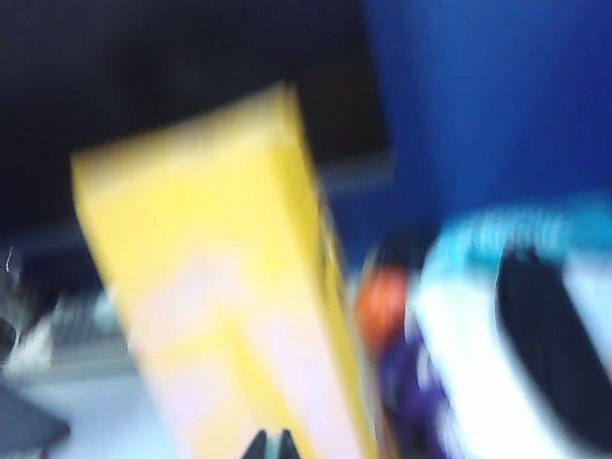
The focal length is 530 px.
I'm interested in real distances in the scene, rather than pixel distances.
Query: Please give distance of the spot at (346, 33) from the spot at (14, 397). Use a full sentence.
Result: The distance from the spot at (346, 33) to the spot at (14, 397) is 57.9 cm.
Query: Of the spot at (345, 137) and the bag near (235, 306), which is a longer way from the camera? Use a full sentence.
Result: Measured from the camera, the farther of the spot at (345, 137) and the bag near (235, 306) is the spot at (345, 137).
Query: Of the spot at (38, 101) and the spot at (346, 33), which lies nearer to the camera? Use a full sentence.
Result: Comparing the spot at (38, 101) with the spot at (346, 33), the nearer to the camera is the spot at (346, 33).
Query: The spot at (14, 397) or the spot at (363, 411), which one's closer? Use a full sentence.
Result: Of the spot at (14, 397) and the spot at (363, 411), the one nearer the lens is the spot at (363, 411).
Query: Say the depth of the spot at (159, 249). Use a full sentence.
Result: The spot at (159, 249) has a depth from the camera of 23.7 cm.
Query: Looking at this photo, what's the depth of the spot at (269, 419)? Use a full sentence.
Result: The z-distance from the camera to the spot at (269, 419) is 25.6 cm.
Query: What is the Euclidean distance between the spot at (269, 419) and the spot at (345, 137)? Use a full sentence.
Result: The distance separating the spot at (269, 419) and the spot at (345, 137) is roughly 38.8 cm.
